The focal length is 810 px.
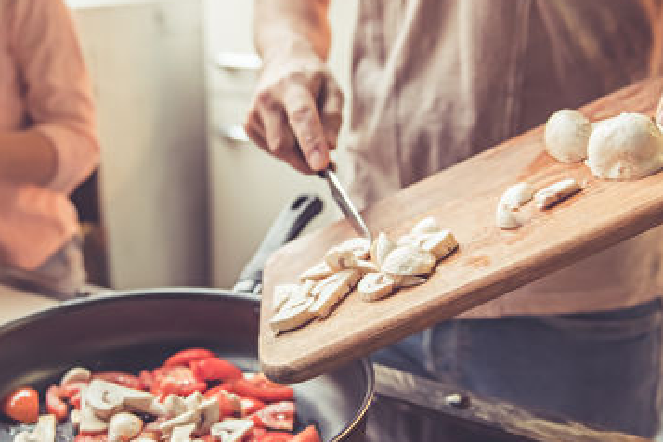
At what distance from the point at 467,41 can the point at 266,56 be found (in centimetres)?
24

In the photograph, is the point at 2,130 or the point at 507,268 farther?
the point at 2,130

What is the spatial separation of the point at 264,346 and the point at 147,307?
0.88ft

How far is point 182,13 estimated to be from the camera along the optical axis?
271 cm

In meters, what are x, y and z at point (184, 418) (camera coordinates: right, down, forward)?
(-0.13, 0.18, 0.72)

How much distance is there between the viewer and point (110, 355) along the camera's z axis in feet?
2.93

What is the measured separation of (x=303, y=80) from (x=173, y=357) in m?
0.33

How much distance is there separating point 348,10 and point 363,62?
1.27m

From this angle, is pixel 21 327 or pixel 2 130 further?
pixel 2 130

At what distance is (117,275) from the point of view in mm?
2656

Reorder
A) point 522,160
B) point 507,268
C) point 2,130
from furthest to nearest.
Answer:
1. point 2,130
2. point 522,160
3. point 507,268

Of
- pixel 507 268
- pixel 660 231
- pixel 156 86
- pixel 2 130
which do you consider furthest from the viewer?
pixel 156 86

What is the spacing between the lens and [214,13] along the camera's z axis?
2.63 m

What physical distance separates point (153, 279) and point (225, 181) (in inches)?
16.9

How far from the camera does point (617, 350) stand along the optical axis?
100cm

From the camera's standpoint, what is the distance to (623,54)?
960 mm

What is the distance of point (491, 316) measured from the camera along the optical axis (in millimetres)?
996

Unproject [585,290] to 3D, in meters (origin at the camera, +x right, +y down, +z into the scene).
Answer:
(0.29, 0.08, 0.97)

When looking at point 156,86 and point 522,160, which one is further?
point 156,86

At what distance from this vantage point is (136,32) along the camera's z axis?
2.54 m

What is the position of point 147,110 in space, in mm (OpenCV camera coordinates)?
(-608, -366, 2648)

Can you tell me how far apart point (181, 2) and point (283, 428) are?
7.19 ft

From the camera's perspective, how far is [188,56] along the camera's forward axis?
109 inches
